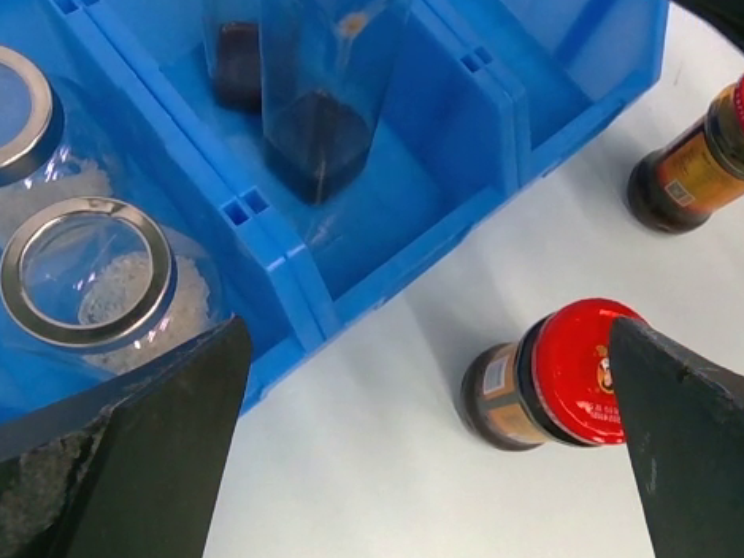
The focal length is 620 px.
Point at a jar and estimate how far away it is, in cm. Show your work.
Position in the image: (535, 390)
Endpoints: (546, 317), (554, 439)
Size in pixels = sqrt((554 - 546)^2 + (439 - 317)^2) = 122 px
True size: about 5.6 cm
Distance = focal length * true size / size in pixels = 620 * 5.6 / 122 = 28.5 cm
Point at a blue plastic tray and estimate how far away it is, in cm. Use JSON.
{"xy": [10, 2], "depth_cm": 30.0}
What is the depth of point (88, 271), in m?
0.269
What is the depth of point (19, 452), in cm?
7.3
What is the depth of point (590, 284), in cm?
44.1
